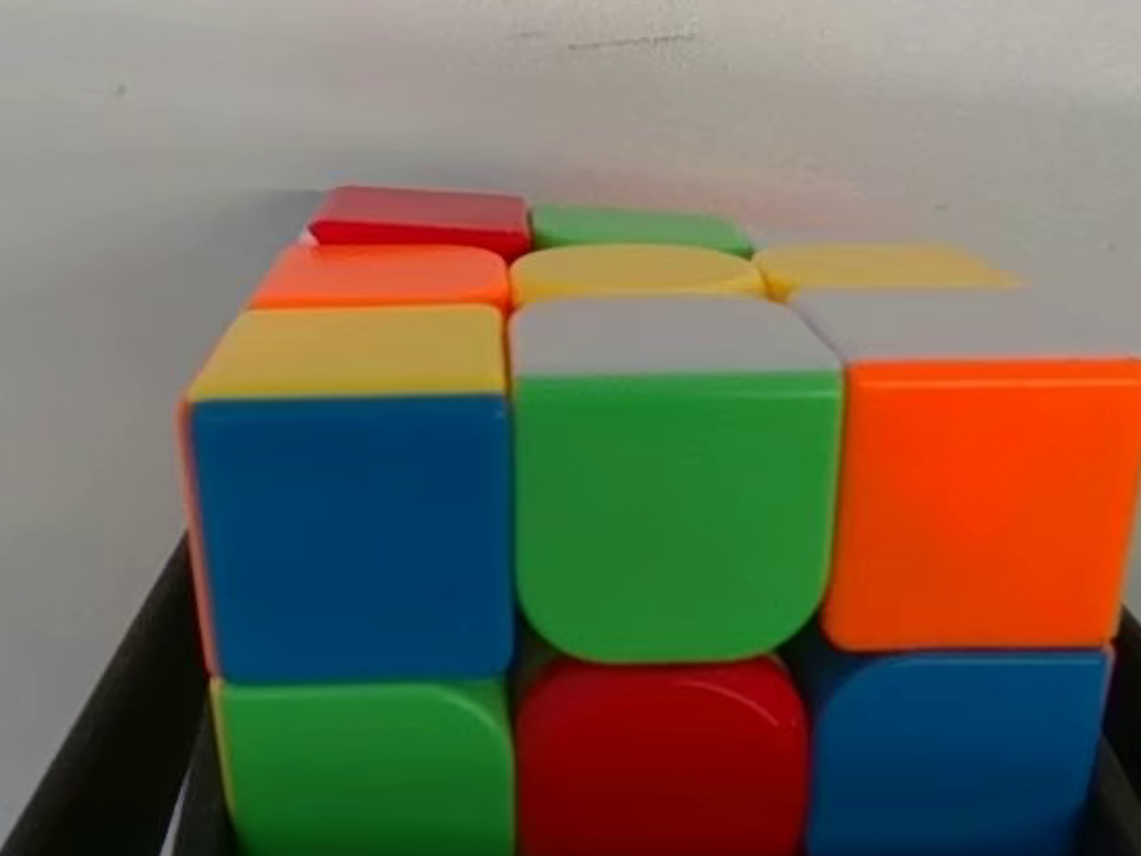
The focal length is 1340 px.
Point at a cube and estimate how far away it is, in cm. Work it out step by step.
Location: (658, 678)
Endpoints: (517, 790), (805, 787)
Size in the image = √((805 − 517)² + (790 − 787)²) = 288 px
Physical size ≈ 2.0 cm
Depth = focal length × physical size ÷ size in the image = 1340 × 2.0 ÷ 288 = 9.3 cm
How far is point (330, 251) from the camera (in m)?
0.113
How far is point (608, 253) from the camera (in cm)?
11.2
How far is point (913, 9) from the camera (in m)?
0.130
